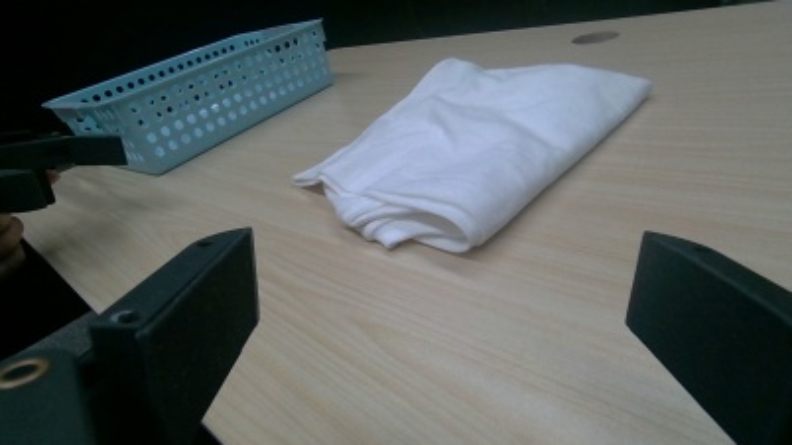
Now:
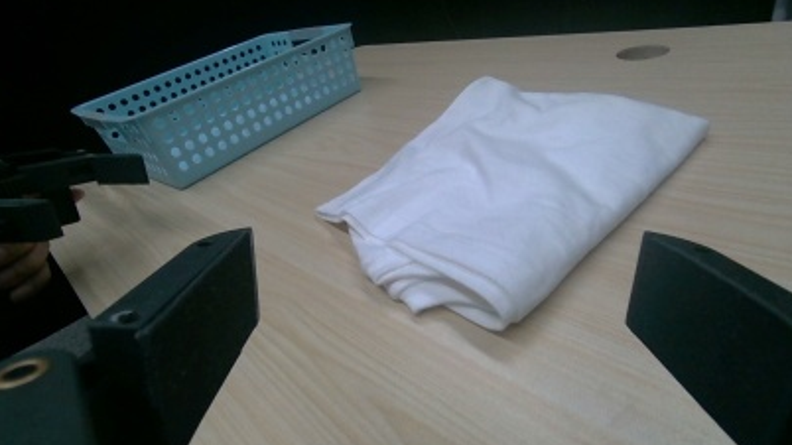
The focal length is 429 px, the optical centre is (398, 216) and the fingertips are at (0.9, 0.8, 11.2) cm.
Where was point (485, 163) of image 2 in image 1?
[450, 124]
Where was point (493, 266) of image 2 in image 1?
[458, 195]
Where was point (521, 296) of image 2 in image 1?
[484, 217]
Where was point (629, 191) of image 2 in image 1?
[580, 136]
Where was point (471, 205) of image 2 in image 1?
[438, 157]
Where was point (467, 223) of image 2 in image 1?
[435, 170]
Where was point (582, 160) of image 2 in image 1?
[538, 116]
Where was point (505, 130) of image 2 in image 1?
[469, 98]
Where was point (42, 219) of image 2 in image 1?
[28, 188]
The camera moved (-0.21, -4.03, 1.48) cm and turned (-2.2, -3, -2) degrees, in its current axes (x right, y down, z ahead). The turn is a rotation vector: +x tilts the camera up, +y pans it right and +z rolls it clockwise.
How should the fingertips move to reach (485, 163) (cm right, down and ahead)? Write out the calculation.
In image 1: (450, 124)
Lens distortion: small
Without the rotation = (450, 124) rotated by (2.2, 3, 2) degrees = (477, 108)
Parallax in y = 108 − 163 = -55 px
Pixels from centre = 108 − 216 = -108 px
Depth = (focal length × move down − pixels from centre × move ahead) ÷ parallax = (429 × (-4.03) − (-108) × 1.48) ÷ (-55) = (-1728.87 − (-159.84)) ÷ (-55) = -1569.03 ÷ (-55) = 28.5 cm
Right of the camera = (x − centre x) × depth ÷ focal length = (485 − 398) × 28.5 ÷ 429 = 5.8 cm
Down from the camera = (y − centre y) × depth ÷ focal length = (163 − 216) × 28.5 ÷ 429 = -3.5 cm
Offset = (right, down, depth) − fingertips = (5.8, -3.5, 28.5) − (0.9, 0.8, 11.2) = (4.9, -4.3, 17.3) cm
Between the fingers? no
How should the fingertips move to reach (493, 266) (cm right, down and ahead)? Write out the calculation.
In image 1: (458, 195)
Lens distortion: small
Without the rotation = (458, 195) rotated by (2.2, 3, 2) degrees = (482, 181)
Parallax in y = 181 − 266 = -85 px
Pixels from centre = 181 − 216 = -35 px
Depth = (focal length × move down − pixels from centre × move ahead) ÷ parallax = (429 × (-4.03) − (-35) × 1.48) ÷ (-85) = (-1728.87 − (-51.8)) ÷ (-85) = -1677.07 ÷ (-85) = 19.7 cm
Right of the camera = (x − centre x) × depth ÷ focal length = (493 − 398) × 19.7 ÷ 429 = 4.4 cm
Down from the camera = (y − centre y) × depth ÷ focal length = (266 − 216) × 19.7 ÷ 429 = 2.3 cm
Offset = (right, down, depth) − fingertips = (4.4, 2.3, 19.7) − (0.9, 0.8, 11.2) = (3.5, 1.5, 8.5) cm
Between the fingers? no
